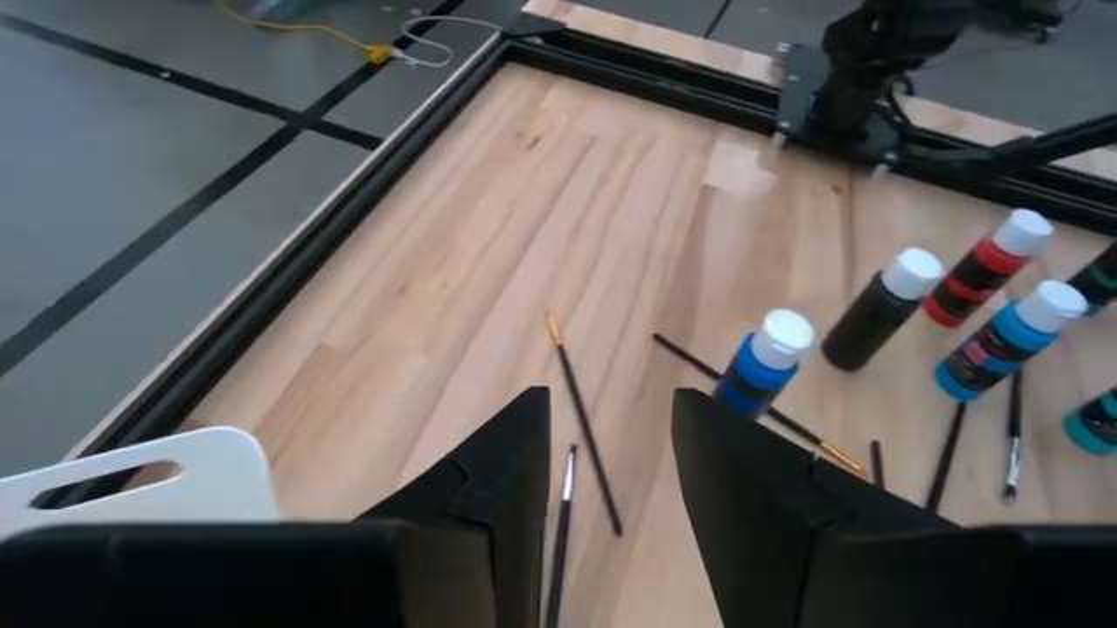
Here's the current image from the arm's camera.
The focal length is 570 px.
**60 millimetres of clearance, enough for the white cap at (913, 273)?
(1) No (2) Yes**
2

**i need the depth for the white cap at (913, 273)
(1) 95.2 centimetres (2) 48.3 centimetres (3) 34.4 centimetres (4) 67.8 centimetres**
3

